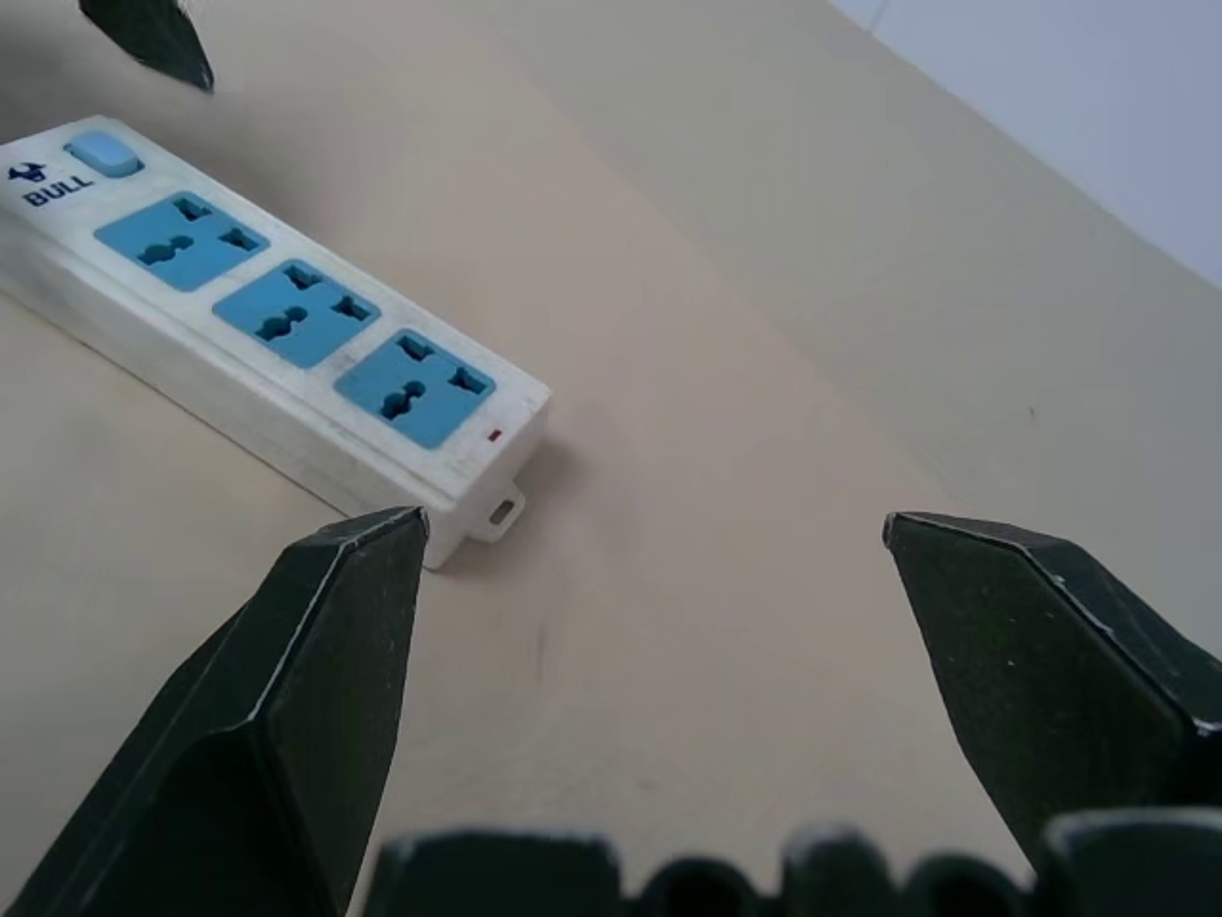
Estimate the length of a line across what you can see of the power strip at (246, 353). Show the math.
Actual size ≈ 5.8 cm
Endpoints: (204, 420), (315, 244)
Size in pixels = sqrt((315 - 204)^2 + (420 - 244)^2) = 208 px
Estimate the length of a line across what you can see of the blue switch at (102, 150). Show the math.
Actual size ≈ 1.9 cm
Endpoints: (77, 135), (134, 171)
Size in pixels = sqrt((134 - 77)^2 + (171 - 135)^2) = 67 px
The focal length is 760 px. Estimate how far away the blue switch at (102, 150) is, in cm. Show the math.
Depth = focal length * actual size / size in pixels = 760 * 1.9 / 67 = 21.6 cm
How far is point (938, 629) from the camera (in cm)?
9.0
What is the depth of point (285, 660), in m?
0.06
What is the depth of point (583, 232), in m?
0.31
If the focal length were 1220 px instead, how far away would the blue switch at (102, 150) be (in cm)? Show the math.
Depth = focal length * actual size / size in pixels = 1220 * 1.9 / 67 = 34.6 cm
